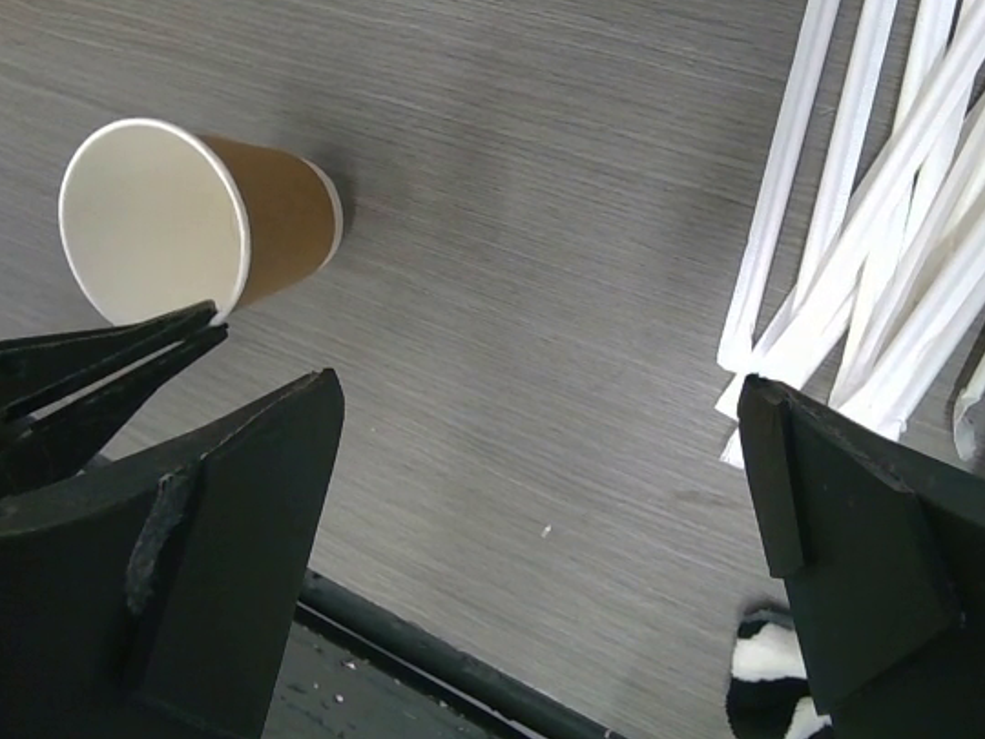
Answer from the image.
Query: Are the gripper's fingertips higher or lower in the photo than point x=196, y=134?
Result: lower
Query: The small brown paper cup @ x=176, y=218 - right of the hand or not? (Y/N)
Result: N
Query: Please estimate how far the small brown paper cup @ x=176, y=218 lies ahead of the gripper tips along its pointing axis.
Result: 5.2 inches
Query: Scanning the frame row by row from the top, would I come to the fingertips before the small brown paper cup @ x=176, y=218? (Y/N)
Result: N
